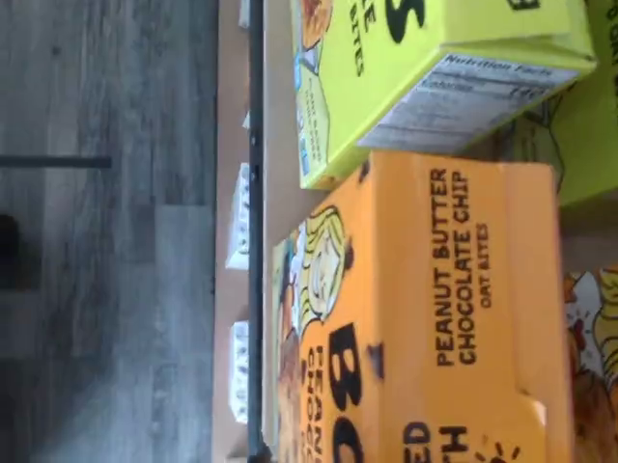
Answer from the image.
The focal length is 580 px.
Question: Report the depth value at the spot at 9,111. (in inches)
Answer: 38.1 inches.

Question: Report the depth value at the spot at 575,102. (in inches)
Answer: 9.8 inches.

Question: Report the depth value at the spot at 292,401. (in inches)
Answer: 8.1 inches.

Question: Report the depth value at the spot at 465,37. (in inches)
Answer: 5.8 inches.

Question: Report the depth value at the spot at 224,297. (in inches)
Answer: 35.9 inches.

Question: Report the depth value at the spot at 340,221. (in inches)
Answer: 6.3 inches.

